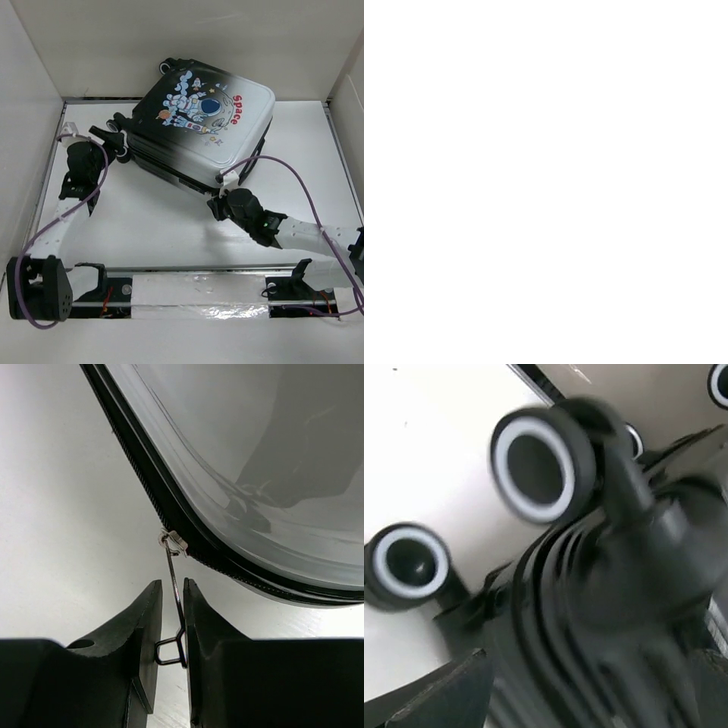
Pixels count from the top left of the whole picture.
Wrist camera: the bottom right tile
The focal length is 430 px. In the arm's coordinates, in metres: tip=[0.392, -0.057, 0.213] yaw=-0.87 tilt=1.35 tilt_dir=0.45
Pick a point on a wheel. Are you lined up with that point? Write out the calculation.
Wheel: pixel (533, 465)
Going straight down, the gripper lands at: (368, 707)
Error right in the image ≈ -0.010 m (measured in the arm's xy plane; from this camera angle, the point appears right of the landing spot)
Error up in the image ≈ 0.090 m
Image right, in the arm's axes = (cos(yaw), sin(yaw)) = (cos(-0.87), sin(-0.87)) = (0.645, -0.764)
Image up, in the arm's axes = (-sin(yaw), cos(yaw)) = (0.764, 0.645)
Move = error right * image right + error up * image up = -0.010 * (0.645, -0.764) + 0.090 * (0.764, 0.645) = (0.062, 0.066) m
Goal = tip + move = (0.392, -0.057) + (0.062, 0.066) = (0.454, 0.009) m
Length of the move = sqrt(0.062^2 + 0.066^2) = 0.091 m
Lined up (within 0.02 m)? 0.091 >= 0.02, so no
